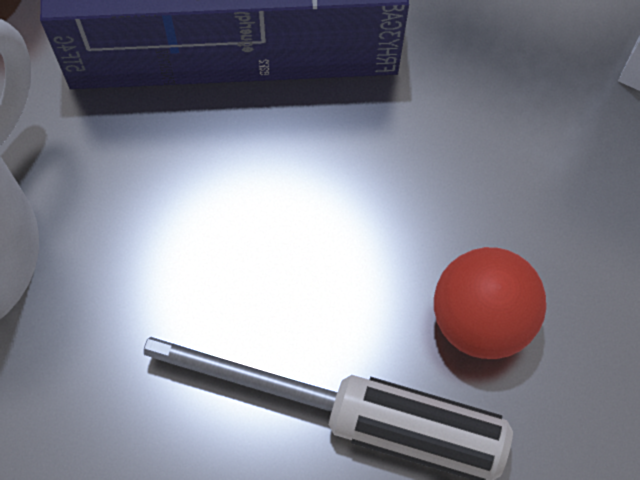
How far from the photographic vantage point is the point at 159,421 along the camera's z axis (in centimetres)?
44.6

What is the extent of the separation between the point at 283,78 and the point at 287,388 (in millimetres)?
139

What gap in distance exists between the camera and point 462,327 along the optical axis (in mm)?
425

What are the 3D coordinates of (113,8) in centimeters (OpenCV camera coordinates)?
(-7.9, -8.8, 43.9)

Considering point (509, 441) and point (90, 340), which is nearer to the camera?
point (509, 441)

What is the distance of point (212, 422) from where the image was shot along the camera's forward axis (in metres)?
0.446

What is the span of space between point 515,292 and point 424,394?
2.05 inches

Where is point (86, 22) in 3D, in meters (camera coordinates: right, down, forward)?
(-0.089, -0.083, 0.441)

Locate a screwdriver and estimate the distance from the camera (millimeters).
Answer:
(376, 414), 423 millimeters

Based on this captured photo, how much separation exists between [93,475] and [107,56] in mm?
167

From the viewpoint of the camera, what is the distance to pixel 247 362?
1.490 feet

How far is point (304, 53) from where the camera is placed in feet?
1.553

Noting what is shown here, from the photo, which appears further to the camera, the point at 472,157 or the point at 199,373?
the point at 472,157

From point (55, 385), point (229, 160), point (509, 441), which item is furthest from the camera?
point (229, 160)

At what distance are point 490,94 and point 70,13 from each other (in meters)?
0.179

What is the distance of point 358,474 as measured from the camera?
440 mm

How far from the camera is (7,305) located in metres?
0.455

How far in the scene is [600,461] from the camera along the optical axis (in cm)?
44.3
